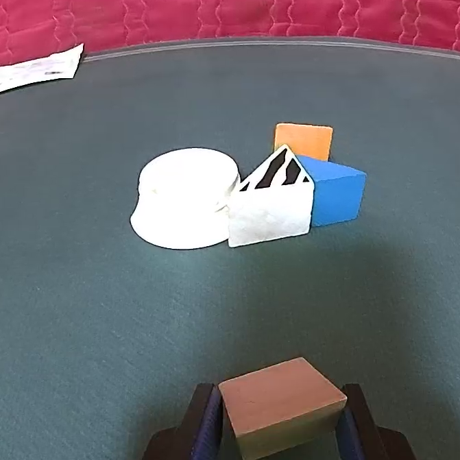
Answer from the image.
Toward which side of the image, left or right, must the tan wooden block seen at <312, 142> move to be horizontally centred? Left.
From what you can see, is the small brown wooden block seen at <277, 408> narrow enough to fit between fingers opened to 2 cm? No.
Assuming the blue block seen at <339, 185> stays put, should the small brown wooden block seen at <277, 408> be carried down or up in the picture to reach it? Up.
